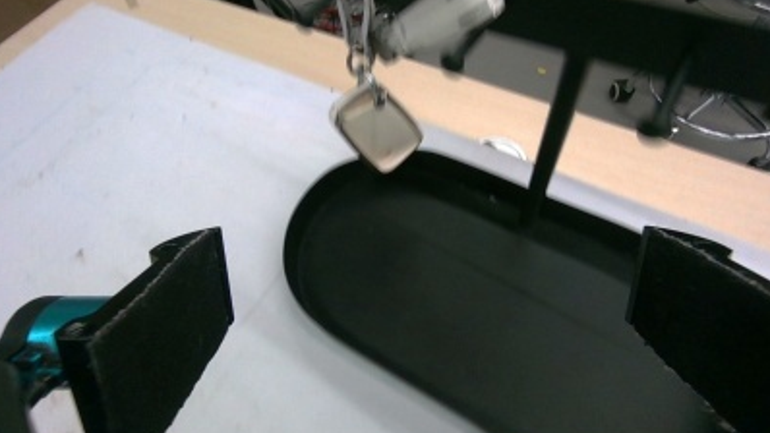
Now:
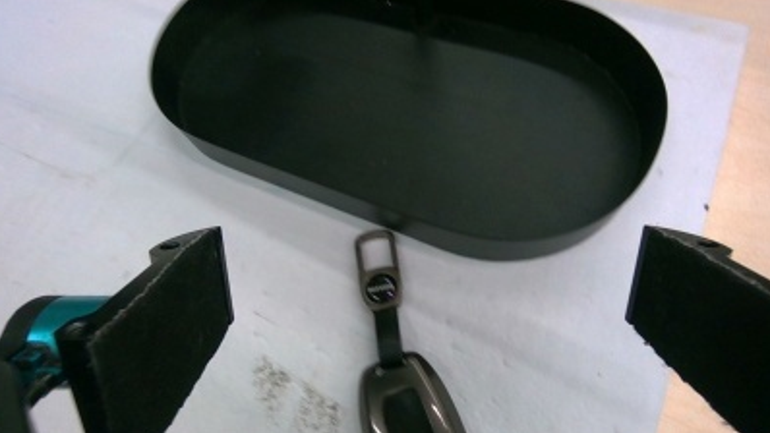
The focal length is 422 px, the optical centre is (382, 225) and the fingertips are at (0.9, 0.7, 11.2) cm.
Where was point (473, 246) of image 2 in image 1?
out of view
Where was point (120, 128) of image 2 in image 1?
[244, 288]
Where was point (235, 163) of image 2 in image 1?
[348, 345]
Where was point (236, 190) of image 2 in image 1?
[350, 373]
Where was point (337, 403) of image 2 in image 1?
out of view
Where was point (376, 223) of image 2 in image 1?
[483, 430]
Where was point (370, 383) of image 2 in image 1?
out of view
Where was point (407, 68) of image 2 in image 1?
[508, 269]
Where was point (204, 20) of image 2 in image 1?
[326, 188]
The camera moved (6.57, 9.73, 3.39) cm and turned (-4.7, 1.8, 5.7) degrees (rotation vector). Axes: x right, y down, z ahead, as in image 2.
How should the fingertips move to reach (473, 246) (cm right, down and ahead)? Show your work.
Same point in image 1: out of view, so can't triangulate
Depth ≈ 19.7 cm
Right of the camera = (x - centre x) · depth / focal length = (473 - 382) · 19.7 / 422 = 4.2 cm
Down from the camera = (y - centre y) · depth / focal length = (246 - 225) · 19.7 / 422 = 1.0 cm
From the fingertips = (right, down, depth) - fingertips = (4.2, 1.0, 19.7) - (0.9, 0.7, 11.2) = (3.3, 0.3, 8.5) cm
Between the fingers? no
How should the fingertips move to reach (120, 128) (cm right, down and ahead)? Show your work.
Same point in image 1: (244, 288)
Lens distortion: small
Without the rotation = (244, 288) rotated by (4.7, -1.8, -5.7) degrees = (236, 267)
Disparity in y = 267 - 128 = 139 px
Pixels from centre = 267 - 225 = 42 px
Depth = (focal length · move down - pixels from centre · move ahead) / disparity = (422 · 9.73 - 42 · 3.39) / 139 = (4106.06 - 142.38) / 139 = 3963.68 / 139 = 28.5 cm
Right of the camera = (x - centre x) · depth / focal length = (120 - 382) · 28.5 / 422 = -17.7 cm
Down from the camera = (y - centre y) · depth / focal length = (128 - 225) · 28.5 / 422 = -6.6 cm
From the fingertips = (right, down, depth) - fingertips = (-17.7, -6.6, 28.5) - (0.9, 0.7, 11.2) = (-18.6, -7.3, 17.3) cm
Between the fingers? no
